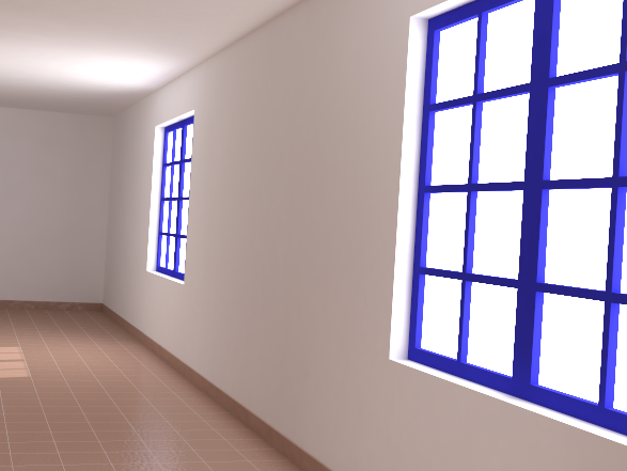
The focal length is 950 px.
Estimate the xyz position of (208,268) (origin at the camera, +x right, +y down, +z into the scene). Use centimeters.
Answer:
(-77, 24, 696)

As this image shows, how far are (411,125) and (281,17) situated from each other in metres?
1.95

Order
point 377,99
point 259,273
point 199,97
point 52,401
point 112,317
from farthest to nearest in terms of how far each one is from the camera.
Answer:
point 112,317, point 199,97, point 52,401, point 259,273, point 377,99

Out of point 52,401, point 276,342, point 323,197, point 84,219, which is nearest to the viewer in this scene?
point 323,197

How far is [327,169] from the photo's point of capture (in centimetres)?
477

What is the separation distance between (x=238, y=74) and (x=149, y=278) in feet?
10.8

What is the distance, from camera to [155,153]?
931 centimetres

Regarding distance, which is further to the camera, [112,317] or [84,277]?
[84,277]

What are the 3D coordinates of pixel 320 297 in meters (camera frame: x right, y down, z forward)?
(0.04, 0.31, 4.76)

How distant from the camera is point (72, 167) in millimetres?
11947

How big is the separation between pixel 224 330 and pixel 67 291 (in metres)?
6.09

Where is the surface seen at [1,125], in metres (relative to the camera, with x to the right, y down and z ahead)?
(-3.88, -1.37, 11.64)

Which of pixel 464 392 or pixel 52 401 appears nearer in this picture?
pixel 464 392

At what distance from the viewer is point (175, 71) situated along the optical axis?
8.01m

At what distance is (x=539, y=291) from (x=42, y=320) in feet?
27.6

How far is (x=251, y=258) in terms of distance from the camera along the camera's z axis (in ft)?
19.5

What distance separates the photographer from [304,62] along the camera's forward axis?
5184 millimetres

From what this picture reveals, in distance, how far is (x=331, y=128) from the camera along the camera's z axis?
4746 mm

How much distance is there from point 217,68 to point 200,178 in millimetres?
882

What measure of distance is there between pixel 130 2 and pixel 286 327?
6.96 ft

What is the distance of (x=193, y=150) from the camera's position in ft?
25.1

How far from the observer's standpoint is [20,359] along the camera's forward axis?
7.78 metres

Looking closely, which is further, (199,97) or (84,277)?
(84,277)
